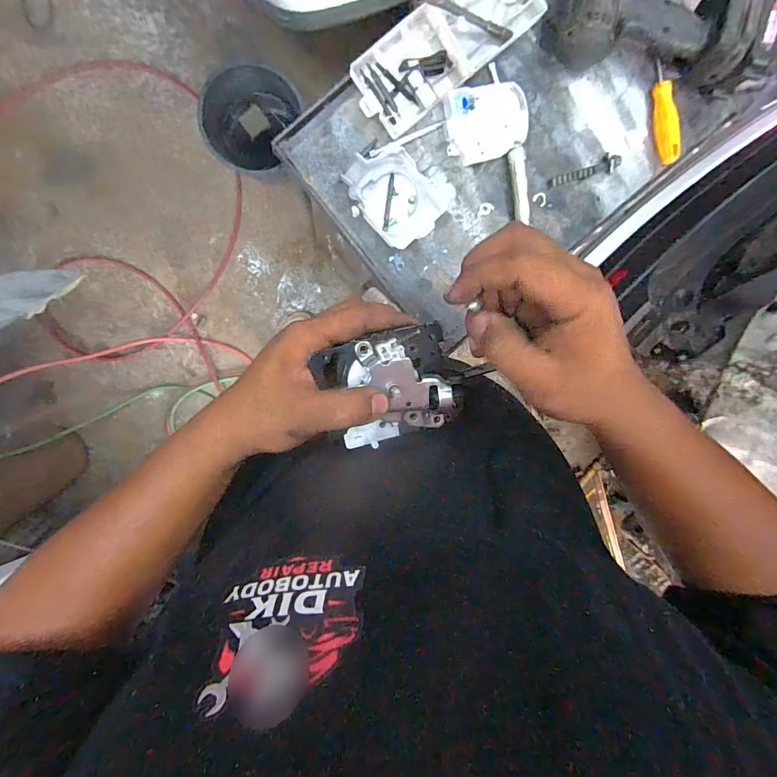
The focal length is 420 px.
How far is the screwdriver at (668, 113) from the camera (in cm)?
51.5
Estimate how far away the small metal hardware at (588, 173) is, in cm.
52.0
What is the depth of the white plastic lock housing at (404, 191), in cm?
50.3
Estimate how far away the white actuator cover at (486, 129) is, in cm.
49.3
